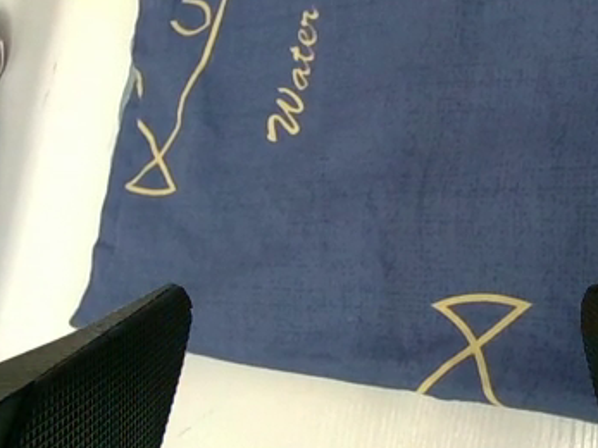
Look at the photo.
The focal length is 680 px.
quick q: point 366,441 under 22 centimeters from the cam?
No.
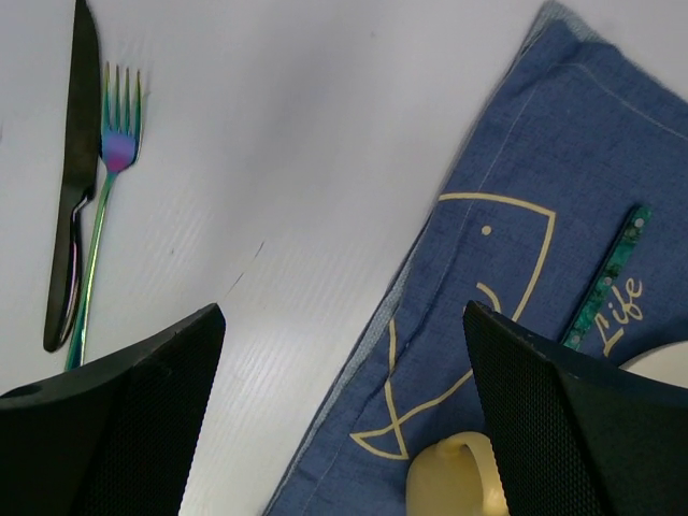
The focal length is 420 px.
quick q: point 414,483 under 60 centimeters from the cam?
Yes.
